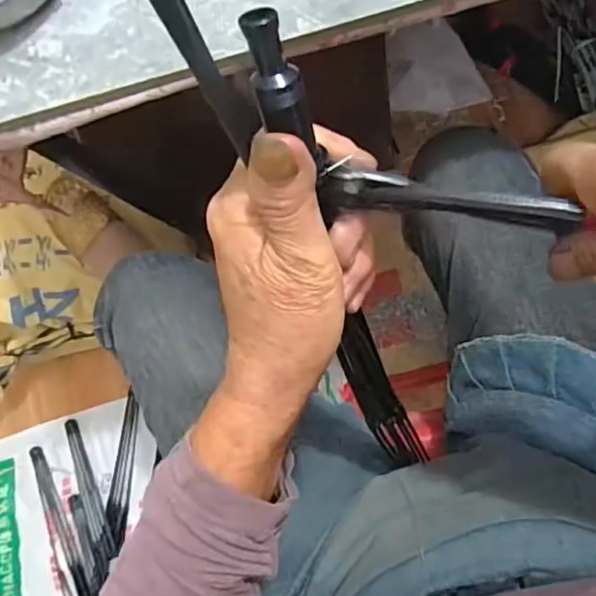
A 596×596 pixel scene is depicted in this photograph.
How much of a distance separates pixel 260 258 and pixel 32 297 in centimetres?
85.4

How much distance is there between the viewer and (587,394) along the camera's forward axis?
1.371ft

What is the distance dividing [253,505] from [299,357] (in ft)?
0.24

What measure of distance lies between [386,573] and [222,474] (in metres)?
0.15

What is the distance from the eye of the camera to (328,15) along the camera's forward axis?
1.112ft

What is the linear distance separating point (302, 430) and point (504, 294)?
0.20 m

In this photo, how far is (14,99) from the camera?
1.234 ft

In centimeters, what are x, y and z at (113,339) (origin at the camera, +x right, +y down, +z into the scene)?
(-15.6, 3.4, 52.5)

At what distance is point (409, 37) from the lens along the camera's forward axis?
1012 mm

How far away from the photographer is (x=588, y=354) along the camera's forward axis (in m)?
0.43

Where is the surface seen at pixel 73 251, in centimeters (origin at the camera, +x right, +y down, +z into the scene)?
(-34.4, -7.7, 94.3)

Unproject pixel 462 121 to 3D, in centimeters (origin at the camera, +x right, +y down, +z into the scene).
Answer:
(33.7, -35.8, 109.8)

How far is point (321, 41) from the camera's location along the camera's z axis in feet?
1.16

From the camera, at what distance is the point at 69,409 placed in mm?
1247

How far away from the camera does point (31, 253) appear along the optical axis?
3.126 ft

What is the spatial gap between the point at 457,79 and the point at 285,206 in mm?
982

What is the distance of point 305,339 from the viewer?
0.23 m

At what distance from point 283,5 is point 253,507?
11.16 inches
